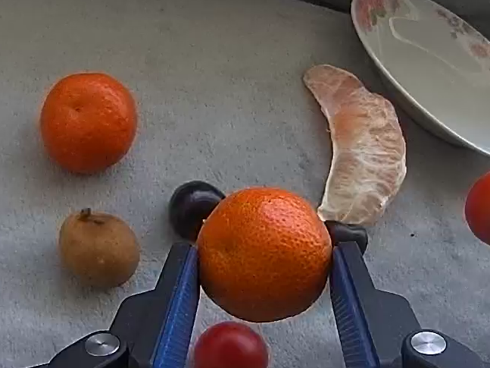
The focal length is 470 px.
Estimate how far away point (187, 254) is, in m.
0.113
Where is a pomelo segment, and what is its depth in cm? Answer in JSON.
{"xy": [362, 148], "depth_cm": 23.2}
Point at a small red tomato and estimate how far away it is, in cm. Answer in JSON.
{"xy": [231, 356], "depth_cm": 13.7}
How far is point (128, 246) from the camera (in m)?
0.148
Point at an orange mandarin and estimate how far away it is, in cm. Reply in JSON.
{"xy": [265, 239], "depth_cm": 10.9}
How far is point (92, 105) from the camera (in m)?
0.168
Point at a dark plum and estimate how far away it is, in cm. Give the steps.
Position in the image: (191, 205)
Opposite edges: (173, 232), (207, 183)
Size in the image = sqrt((207 - 173)^2 + (232 - 183)^2) = 60 px
True size ≈ 2.3 cm
Depth = focal length * true size / size in the image = 470 * 2.3 / 60 = 18.0 cm
